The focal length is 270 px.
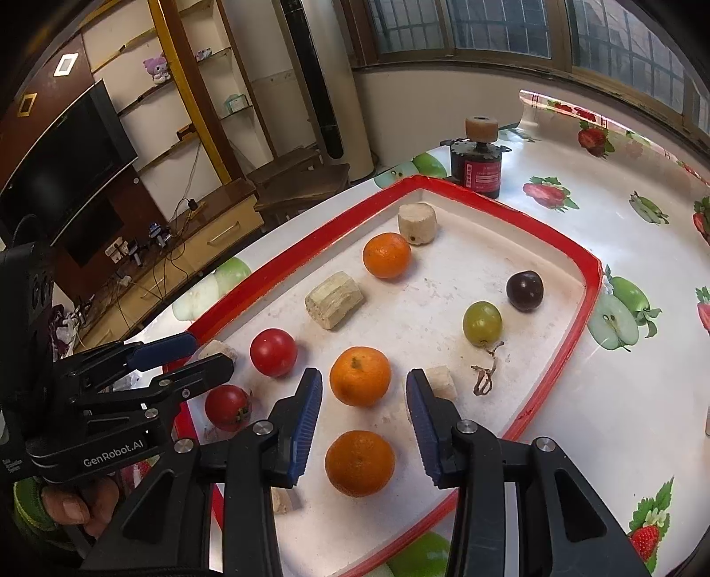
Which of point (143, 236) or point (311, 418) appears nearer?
point (311, 418)

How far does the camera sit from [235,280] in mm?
240

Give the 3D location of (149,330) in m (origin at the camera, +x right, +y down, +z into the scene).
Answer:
(-0.221, 0.026, 0.221)

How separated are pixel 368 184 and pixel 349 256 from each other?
10.3 centimetres

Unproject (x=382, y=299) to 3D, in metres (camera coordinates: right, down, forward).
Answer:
(0.015, -0.005, 0.203)

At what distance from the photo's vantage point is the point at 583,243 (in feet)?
0.648

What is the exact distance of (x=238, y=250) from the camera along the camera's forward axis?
1627 millimetres

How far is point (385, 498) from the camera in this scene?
12.0 centimetres

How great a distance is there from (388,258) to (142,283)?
5.621 ft

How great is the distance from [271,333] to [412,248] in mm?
137

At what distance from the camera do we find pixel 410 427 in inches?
5.64

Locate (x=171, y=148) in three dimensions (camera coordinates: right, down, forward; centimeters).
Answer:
(-126.0, -104.2, 124.9)

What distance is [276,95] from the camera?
1.443m

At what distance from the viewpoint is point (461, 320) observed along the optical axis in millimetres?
178

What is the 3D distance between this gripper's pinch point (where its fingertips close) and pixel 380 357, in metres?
0.022

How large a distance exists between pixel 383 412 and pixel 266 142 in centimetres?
196.3

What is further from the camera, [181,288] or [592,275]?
[181,288]

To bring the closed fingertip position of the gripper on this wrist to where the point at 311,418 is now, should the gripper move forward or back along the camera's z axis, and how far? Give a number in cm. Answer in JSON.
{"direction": "back", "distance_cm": 3.4}

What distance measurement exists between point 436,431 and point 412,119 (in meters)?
1.858

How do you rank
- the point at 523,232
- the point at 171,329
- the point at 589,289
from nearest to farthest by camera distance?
the point at 589,289
the point at 523,232
the point at 171,329

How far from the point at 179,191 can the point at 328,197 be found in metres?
1.345

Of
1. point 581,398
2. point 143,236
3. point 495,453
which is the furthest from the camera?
point 143,236

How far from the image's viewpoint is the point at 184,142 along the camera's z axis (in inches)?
50.88

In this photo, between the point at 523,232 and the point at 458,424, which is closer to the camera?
the point at 458,424

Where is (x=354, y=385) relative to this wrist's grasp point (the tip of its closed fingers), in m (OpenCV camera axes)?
(-0.005, 0.005, 0.010)

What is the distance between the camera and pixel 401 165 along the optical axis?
294mm

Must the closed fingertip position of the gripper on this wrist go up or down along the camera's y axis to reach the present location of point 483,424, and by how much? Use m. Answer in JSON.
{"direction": "down", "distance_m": 0.031}
